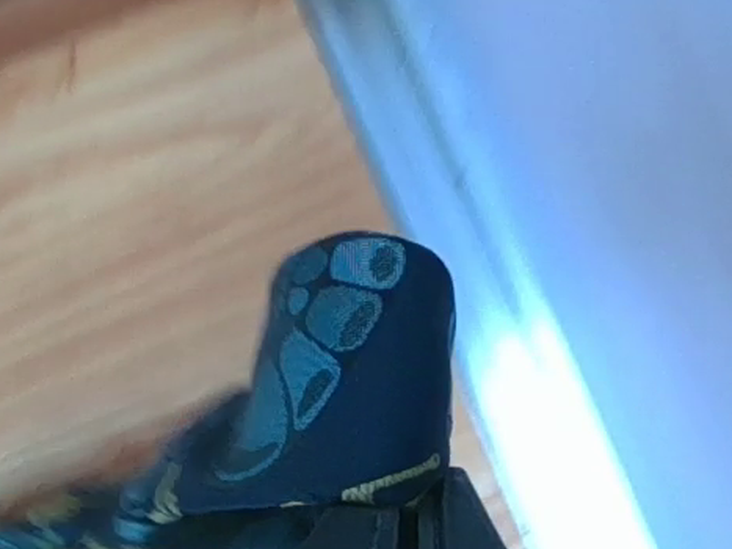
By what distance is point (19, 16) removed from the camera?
0.425 m

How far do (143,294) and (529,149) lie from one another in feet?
0.579

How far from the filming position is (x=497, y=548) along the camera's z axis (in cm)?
10.3

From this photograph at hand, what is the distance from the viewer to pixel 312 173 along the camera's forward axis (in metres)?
0.450

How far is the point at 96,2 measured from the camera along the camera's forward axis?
1.436ft

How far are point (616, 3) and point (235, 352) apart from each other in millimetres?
221

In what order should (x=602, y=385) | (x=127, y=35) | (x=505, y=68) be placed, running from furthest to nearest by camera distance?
(x=127, y=35), (x=602, y=385), (x=505, y=68)

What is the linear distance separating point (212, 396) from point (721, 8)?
0.877 ft

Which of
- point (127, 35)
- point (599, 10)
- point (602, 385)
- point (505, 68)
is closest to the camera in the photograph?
point (599, 10)

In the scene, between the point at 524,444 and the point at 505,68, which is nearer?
the point at 505,68

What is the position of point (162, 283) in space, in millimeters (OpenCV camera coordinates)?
(-88, 5, 447)

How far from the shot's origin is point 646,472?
42.2 centimetres

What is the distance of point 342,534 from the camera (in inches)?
4.27

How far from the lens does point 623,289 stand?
14.86 inches

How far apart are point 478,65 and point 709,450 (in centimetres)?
18.1

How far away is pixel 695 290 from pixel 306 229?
181 mm

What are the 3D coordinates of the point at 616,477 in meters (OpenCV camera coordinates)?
(0.111, 0.090, 0.434)

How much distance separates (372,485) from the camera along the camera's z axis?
4.61 inches

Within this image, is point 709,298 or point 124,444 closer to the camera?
point 709,298

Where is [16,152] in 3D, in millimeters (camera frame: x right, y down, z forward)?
(-151, -52, 454)

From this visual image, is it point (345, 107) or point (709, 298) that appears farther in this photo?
point (345, 107)

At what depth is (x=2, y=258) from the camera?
45.0 centimetres

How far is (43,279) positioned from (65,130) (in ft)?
0.215
